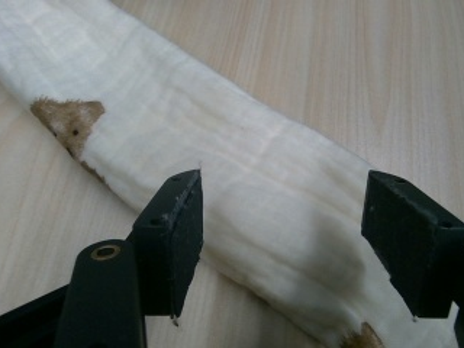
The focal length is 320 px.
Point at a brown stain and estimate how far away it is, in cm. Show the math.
Location: (67, 118)
Endpoints: (64, 145), (103, 111)
Size in pixels = √((103 - 64)² + (145 - 111)²) = 52 px
Real size ≈ 2.3 cm
Distance from the camera = focal length · real size / size in pixels = 320 · 2.3 / 52 = 14.2 cm
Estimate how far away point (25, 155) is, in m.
0.143
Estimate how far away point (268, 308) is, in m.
0.123
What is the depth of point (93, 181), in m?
0.140
